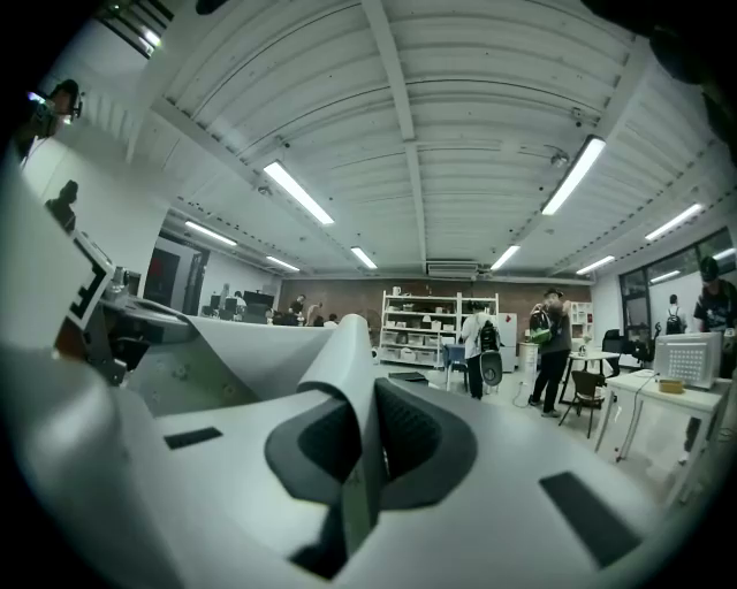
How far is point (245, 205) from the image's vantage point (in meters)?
2.506

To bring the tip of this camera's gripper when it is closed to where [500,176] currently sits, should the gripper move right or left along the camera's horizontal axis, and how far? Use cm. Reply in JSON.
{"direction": "right", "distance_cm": 152.0}

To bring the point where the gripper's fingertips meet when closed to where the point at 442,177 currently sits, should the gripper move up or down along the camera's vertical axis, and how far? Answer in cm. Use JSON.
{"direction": "up", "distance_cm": 148.0}

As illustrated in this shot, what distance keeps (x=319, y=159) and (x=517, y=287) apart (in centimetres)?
559.0

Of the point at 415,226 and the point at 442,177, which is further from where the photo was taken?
the point at 415,226

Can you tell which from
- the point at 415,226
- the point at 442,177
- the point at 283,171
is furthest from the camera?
the point at 415,226

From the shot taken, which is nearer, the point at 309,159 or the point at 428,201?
the point at 309,159

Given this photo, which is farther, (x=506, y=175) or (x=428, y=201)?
(x=428, y=201)

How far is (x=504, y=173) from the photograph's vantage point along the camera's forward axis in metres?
1.526

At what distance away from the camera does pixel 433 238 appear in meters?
3.437

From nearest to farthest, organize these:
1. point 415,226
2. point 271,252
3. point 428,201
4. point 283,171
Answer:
point 283,171, point 428,201, point 415,226, point 271,252

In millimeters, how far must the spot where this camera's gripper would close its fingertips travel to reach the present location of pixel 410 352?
4514

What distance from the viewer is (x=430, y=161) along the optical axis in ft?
5.375

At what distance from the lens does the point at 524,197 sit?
1786 mm

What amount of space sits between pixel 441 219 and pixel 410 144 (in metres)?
1.682

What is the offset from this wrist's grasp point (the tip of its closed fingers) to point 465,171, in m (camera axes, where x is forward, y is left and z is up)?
(1.574, -1.078, 1.487)

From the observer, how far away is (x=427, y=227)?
3.041 metres

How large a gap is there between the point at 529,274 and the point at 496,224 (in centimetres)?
292.7

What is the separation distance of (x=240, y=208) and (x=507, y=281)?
6607mm

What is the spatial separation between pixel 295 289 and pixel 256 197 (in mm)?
4310

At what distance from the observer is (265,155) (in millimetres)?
1558

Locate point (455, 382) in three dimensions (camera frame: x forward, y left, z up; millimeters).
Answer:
(3116, -1621, -1827)

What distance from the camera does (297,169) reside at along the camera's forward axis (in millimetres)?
1833

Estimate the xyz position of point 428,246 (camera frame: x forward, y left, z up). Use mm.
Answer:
(3821, -1226, 1053)

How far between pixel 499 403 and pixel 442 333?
2.368m

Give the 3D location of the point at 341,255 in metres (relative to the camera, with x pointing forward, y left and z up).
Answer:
(4.418, 0.884, 0.956)

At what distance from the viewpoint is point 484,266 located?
4.310 m
